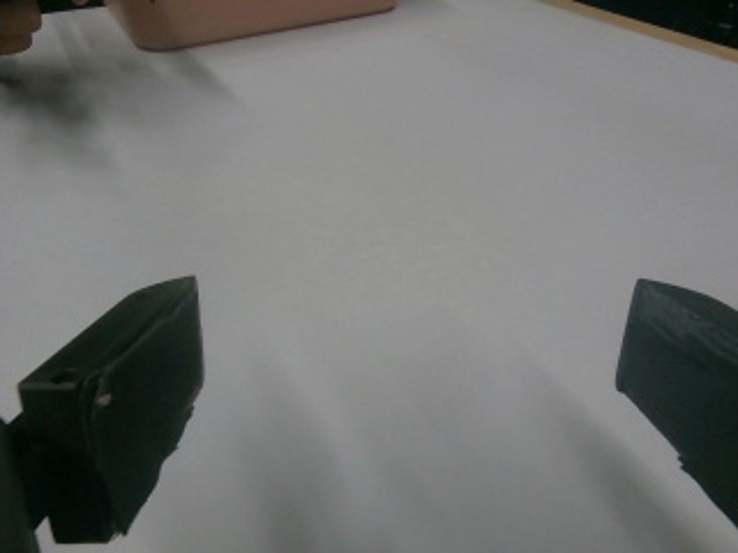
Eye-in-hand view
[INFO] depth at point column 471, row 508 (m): 0.140
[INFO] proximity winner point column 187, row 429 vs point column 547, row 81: point column 187, row 429
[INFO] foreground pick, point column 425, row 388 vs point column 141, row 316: point column 141, row 316
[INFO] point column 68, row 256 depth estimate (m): 0.215
